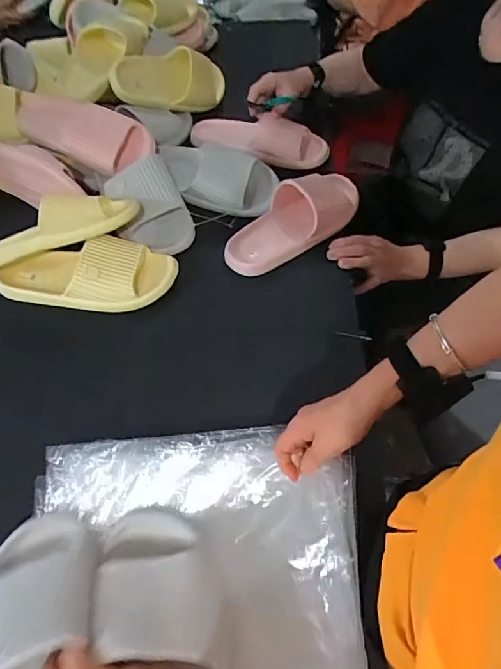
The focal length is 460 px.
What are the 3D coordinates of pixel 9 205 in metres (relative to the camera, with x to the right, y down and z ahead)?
(-0.430, -0.229, 0.816)

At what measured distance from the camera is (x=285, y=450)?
463mm

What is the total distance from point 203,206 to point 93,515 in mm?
517

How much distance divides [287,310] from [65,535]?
39.9 cm

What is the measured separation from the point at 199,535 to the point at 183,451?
0.087 meters

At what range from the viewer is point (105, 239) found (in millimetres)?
667

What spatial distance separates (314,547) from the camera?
434 mm

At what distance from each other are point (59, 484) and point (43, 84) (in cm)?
78.9

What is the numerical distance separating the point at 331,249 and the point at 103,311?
356 mm

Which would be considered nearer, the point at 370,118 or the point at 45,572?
the point at 45,572

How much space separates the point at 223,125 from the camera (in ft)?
2.972

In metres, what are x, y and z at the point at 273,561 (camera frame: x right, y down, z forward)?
(0.022, 0.219, 0.443)

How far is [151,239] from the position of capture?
2.378 feet

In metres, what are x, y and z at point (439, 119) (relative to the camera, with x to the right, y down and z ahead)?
(0.346, -0.394, 0.839)

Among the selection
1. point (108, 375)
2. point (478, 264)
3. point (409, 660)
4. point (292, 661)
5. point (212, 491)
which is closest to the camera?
point (409, 660)

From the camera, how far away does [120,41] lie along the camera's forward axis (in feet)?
2.851

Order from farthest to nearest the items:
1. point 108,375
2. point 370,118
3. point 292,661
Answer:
1. point 370,118
2. point 108,375
3. point 292,661

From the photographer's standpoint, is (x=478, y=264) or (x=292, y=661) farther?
(x=478, y=264)

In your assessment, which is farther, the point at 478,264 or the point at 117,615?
the point at 478,264

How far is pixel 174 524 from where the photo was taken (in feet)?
1.531

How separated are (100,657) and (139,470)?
0.574 ft

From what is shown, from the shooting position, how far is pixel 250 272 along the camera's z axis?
2.259 ft

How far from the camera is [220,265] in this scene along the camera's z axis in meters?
0.702
